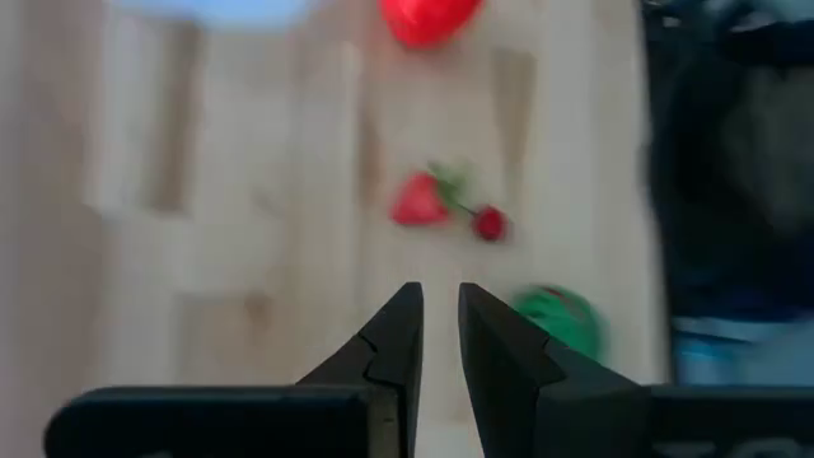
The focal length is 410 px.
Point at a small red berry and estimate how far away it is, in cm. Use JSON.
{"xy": [490, 222], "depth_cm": 25.1}
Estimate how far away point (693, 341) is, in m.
0.305
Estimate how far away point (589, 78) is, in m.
0.301
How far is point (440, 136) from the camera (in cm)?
25.7
